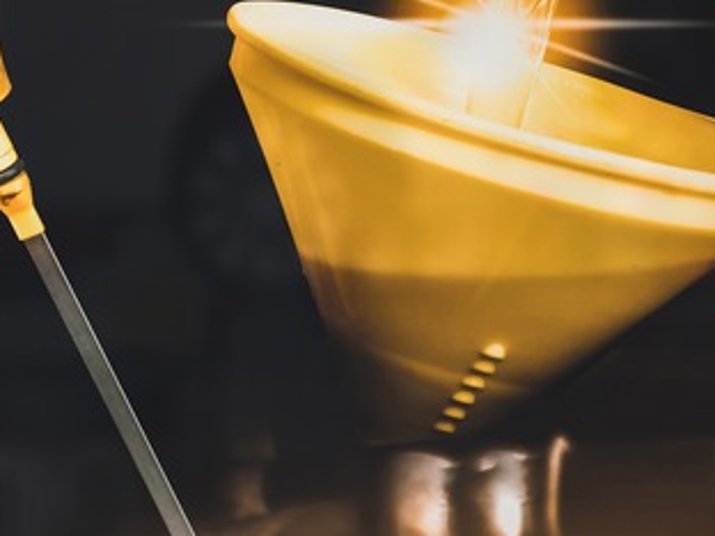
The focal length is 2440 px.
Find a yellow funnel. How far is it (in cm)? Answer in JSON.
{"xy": [480, 207], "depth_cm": 50.7}
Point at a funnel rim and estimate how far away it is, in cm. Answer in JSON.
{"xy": [516, 134], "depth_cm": 49.8}
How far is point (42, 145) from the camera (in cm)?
55.4
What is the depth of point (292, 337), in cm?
56.2
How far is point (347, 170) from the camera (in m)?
0.52
